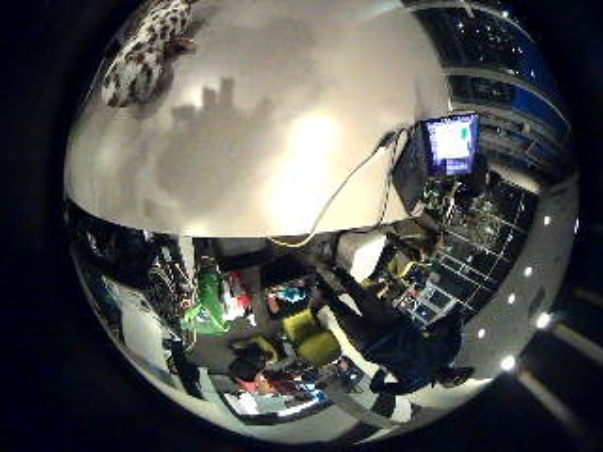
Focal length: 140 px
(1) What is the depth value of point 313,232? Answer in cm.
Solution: 28.5cm
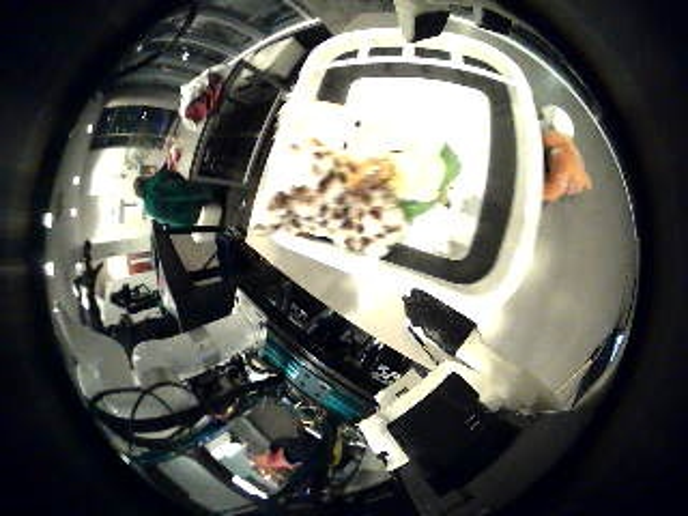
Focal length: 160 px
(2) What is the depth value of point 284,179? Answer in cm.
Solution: 12.7cm
